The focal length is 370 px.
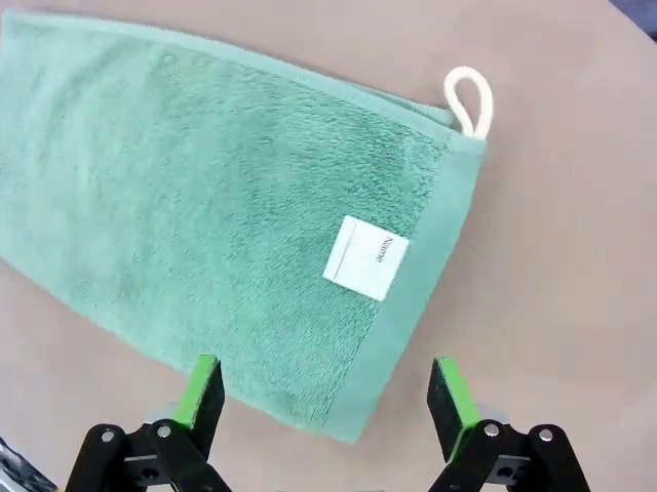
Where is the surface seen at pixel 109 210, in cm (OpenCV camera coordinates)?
(-12.9, -2.5, 18.9)

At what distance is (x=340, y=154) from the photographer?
6.64 inches

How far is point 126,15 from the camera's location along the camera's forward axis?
6.42 inches

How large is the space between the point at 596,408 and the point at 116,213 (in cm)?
32.1

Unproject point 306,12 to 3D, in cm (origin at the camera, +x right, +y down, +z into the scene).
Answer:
(-1.2, -11.8, 15.5)

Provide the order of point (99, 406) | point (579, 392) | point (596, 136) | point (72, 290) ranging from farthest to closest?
1. point (99, 406)
2. point (72, 290)
3. point (579, 392)
4. point (596, 136)

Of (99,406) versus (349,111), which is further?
(99,406)

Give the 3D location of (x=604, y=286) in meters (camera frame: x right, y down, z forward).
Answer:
(0.152, 0.018, 0.166)

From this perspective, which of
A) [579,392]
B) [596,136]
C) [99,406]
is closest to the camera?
[596,136]

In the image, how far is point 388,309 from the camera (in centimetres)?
18.2

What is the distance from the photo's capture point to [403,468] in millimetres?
205

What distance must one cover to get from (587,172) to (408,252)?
0.345 feet

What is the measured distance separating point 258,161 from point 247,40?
6.3 centimetres

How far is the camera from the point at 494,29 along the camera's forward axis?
0.481 ft

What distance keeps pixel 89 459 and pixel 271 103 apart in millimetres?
162

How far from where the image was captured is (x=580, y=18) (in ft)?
0.450

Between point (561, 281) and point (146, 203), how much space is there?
22.6cm

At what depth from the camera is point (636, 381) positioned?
6.88 inches

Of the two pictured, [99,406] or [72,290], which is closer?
[72,290]

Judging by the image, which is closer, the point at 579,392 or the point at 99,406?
the point at 579,392

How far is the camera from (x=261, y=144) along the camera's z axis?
0.173 meters

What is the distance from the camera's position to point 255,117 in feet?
0.556

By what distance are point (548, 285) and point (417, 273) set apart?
0.072 m
